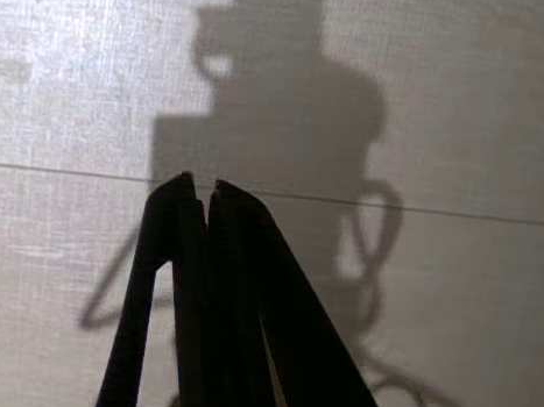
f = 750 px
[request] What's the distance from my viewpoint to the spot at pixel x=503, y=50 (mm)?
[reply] 489 mm
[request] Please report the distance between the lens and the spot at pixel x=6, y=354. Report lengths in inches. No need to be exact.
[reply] 19 in
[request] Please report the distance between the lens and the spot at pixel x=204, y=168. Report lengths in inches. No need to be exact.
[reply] 19 in
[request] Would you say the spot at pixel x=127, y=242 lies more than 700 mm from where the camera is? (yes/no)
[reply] no
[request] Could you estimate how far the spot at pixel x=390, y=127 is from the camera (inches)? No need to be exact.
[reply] 19 in
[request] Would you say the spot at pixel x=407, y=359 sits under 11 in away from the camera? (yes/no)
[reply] no
